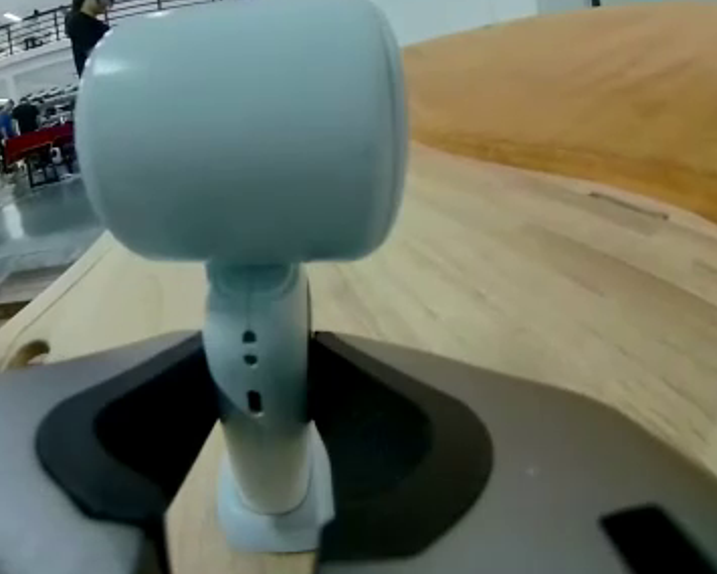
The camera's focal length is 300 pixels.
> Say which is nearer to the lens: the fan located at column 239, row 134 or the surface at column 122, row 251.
the fan located at column 239, row 134
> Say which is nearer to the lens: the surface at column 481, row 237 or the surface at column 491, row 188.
the surface at column 481, row 237
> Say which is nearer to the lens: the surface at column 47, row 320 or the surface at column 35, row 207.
the surface at column 47, row 320
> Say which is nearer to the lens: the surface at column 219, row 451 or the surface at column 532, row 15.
the surface at column 219, row 451
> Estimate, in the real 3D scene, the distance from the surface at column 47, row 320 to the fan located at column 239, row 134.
about 30.2 cm
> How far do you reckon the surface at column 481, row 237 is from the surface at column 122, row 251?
about 42.1 cm
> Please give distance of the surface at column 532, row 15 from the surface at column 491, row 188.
about 34.7 cm
